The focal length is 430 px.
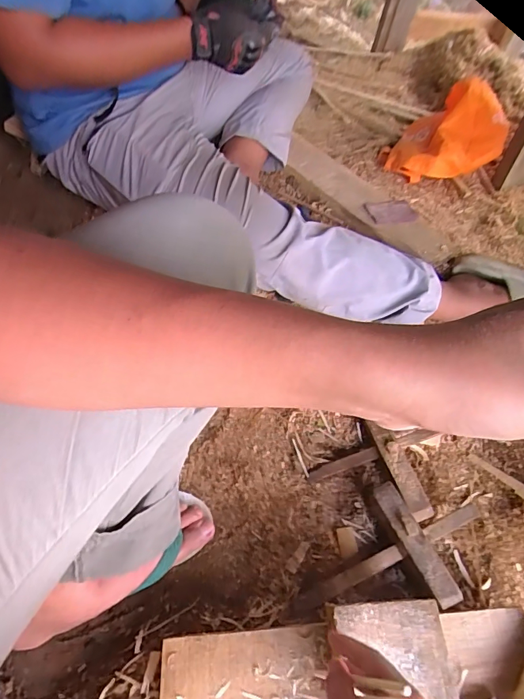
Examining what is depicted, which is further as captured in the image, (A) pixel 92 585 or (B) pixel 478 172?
(B) pixel 478 172

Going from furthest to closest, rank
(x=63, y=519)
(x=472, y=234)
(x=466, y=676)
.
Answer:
(x=472, y=234) → (x=466, y=676) → (x=63, y=519)

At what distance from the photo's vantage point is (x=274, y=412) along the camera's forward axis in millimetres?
665

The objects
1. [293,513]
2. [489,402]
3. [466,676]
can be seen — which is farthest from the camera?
[293,513]

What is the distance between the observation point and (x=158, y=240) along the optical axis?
28.7 cm

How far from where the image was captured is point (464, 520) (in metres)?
0.554

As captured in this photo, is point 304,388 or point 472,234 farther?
point 472,234

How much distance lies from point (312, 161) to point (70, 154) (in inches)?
20.86

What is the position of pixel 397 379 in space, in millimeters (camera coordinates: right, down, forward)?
(58, 13, 184)

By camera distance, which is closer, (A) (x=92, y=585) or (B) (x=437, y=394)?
(B) (x=437, y=394)

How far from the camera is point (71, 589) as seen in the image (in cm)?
43.2

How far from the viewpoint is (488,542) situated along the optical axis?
57.4 centimetres

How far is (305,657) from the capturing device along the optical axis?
1.481 ft

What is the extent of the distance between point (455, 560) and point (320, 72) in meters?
1.406

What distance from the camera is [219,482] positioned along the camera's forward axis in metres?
0.616

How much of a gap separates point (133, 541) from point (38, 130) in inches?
28.43

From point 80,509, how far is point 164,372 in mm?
141

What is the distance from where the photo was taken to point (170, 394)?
0.220m

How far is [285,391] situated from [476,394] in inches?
3.28

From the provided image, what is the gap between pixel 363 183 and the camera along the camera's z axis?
40.38 inches

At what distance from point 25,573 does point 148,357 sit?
192 mm

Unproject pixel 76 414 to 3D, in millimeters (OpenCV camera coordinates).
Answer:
(-111, 39, 255)

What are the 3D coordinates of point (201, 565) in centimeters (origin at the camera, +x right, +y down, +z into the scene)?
(-7.9, 28.2, 55.8)
